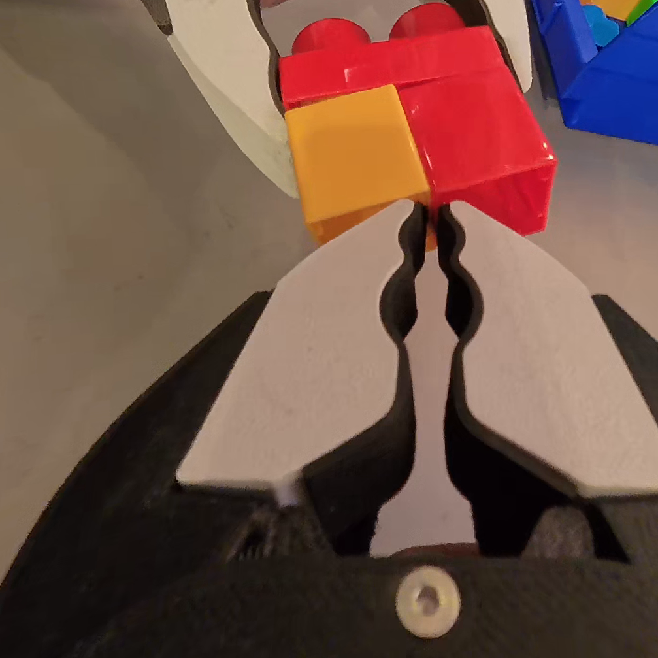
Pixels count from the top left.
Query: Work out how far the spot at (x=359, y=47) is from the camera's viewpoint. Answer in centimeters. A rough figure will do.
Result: ~14 cm.
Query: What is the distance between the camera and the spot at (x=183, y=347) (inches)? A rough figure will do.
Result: ~8 in.
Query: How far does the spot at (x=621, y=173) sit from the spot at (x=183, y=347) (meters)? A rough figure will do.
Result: ~0.26 m.
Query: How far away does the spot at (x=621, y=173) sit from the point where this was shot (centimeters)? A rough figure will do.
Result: ~29 cm.
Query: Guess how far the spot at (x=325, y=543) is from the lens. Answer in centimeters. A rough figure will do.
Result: ~6 cm.
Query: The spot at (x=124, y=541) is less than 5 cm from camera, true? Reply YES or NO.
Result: NO.
